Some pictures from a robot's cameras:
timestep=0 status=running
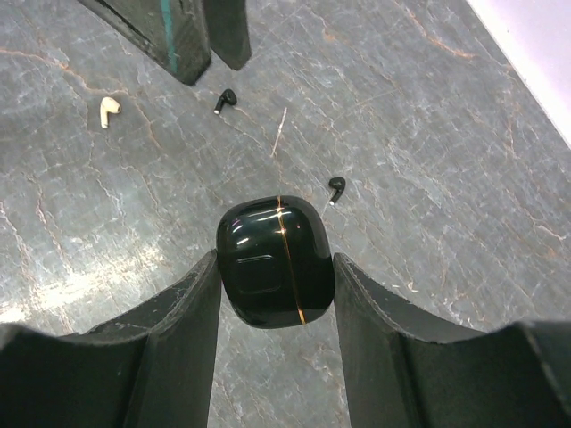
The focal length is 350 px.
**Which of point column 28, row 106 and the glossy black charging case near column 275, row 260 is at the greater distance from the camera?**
point column 28, row 106

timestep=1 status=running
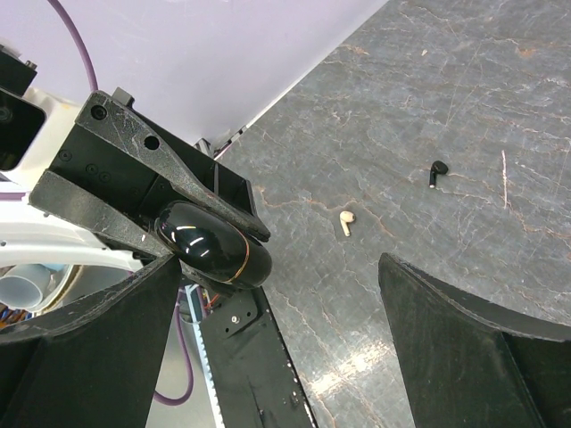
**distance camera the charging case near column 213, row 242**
roughly 13.3 centimetres

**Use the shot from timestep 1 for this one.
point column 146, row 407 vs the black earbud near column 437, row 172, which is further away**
the black earbud near column 437, row 172

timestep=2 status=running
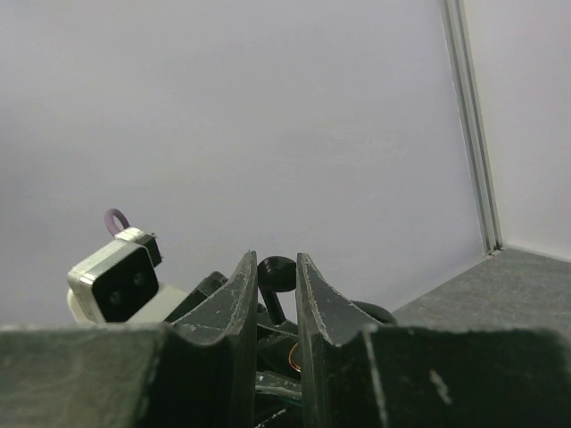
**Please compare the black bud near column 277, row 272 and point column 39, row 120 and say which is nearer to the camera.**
the black bud near column 277, row 272

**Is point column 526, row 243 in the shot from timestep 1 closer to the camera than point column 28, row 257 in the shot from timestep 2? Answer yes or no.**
yes

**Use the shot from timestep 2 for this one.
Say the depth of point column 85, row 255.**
roughly 55.8 centimetres

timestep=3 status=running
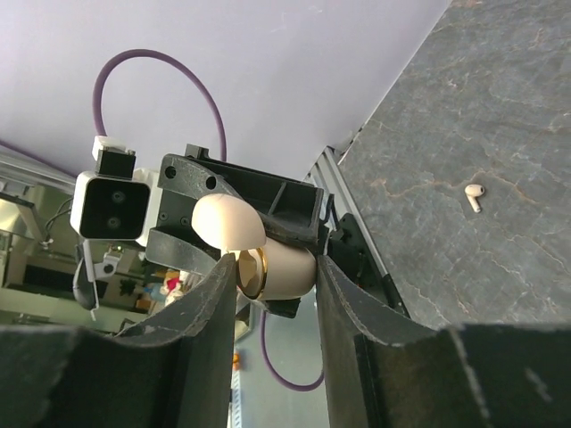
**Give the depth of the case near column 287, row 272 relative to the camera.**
roughly 13.4 centimetres

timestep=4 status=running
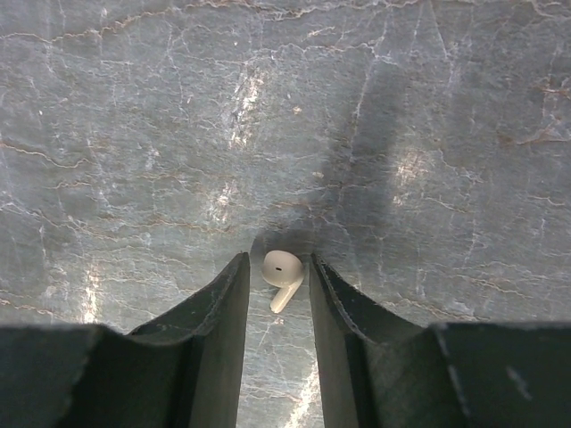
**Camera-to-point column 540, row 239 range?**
roughly 13.2 centimetres

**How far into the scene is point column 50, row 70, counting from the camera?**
roughly 14.9 centimetres

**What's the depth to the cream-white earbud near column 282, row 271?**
roughly 14.4 centimetres

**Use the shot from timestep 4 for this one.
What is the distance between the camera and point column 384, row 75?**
roughly 12.5 centimetres

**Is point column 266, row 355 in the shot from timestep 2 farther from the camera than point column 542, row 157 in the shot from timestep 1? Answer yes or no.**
no

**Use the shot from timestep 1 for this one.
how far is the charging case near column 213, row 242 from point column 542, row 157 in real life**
roughly 37.1 centimetres

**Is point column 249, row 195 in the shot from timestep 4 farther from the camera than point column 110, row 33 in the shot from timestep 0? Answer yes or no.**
no

